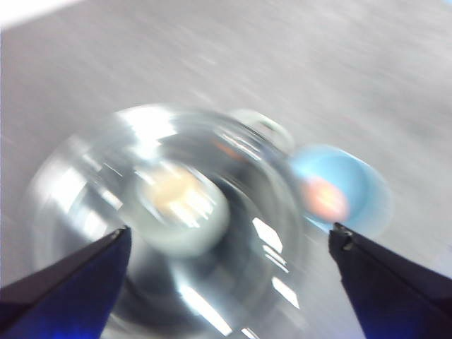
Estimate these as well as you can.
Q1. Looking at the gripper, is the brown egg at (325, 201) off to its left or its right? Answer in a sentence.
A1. That's right.

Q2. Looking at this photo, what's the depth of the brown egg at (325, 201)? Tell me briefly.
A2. Around 16.4 inches.

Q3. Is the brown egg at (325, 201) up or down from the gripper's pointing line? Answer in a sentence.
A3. It's down.

